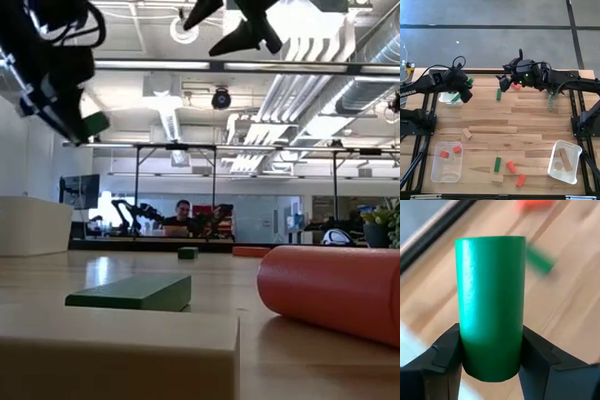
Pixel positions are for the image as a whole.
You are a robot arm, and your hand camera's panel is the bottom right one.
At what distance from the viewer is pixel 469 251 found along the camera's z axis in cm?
7.1

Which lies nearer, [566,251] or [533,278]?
[533,278]

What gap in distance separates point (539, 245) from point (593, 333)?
0.17m

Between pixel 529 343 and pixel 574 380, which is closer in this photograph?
pixel 574 380

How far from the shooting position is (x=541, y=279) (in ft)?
1.02

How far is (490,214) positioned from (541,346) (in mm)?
325

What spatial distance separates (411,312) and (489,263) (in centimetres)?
24.8

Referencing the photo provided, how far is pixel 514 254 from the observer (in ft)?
0.24

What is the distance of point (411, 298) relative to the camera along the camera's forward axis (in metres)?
0.28

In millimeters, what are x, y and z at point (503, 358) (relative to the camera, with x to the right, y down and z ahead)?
(1, 26, 81)

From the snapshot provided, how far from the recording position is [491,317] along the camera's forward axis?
0.08 metres

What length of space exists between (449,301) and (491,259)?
0.752 ft

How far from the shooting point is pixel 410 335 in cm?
26.1

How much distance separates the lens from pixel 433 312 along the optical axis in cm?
27.6

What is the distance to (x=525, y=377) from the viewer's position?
0.276 feet

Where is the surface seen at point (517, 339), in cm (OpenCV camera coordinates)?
(0.8, 1.8, 8.4)

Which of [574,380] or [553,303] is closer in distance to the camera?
[574,380]
